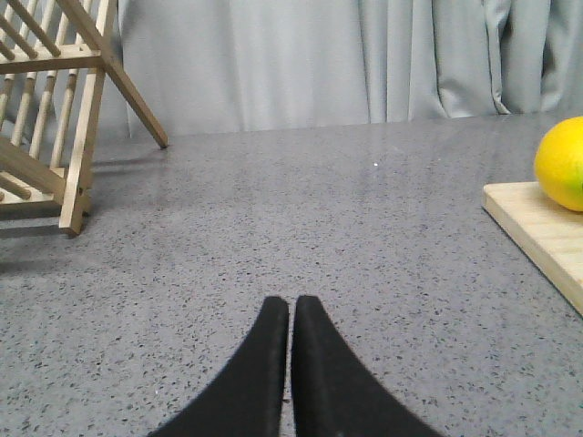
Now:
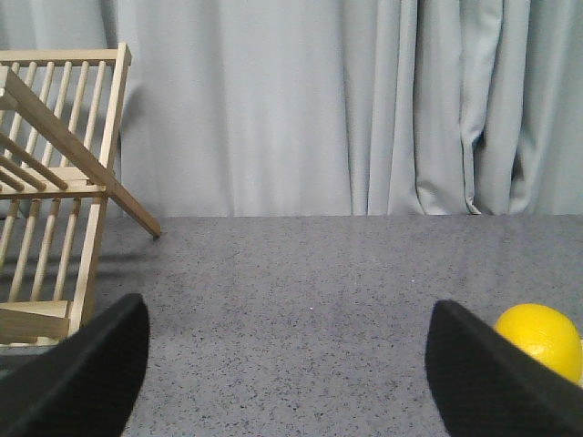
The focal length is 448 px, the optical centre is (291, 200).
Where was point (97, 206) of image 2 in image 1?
[92, 75]
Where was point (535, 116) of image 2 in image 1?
out of view
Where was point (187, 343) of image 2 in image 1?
[195, 212]
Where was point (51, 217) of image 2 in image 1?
[46, 93]
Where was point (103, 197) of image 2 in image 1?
[99, 67]
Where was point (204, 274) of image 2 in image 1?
[213, 167]
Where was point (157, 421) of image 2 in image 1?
[161, 263]
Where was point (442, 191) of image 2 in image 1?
[466, 89]
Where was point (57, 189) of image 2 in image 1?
[50, 56]
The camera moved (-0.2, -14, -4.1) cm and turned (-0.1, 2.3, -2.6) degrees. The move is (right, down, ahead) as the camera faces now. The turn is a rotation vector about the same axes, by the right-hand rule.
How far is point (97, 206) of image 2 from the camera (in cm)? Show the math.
Same point in image 1: (92, 75)
Lens distortion: small
Without the rotation = (92, 75) rotated by (0.1, -2.3, 2.6) degrees = (76, 62)
Disparity in y = 62 − 206 = -144 px
Pixels from centre = 62 − 200 = -138 px
Depth = (focal length × move down − pixels from centre × move ahead) ÷ disparity = (448 × (-14) − (-138) × (-4.1)) ÷ (-144) = (-6272 − 565.8) ÷ (-144) = -6837.8 ÷ (-144) = 47.5 cm
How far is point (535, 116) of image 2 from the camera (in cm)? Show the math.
Same point in image 1: out of view, so can't triangulate
Depth by eye ≈ 67.6 cm
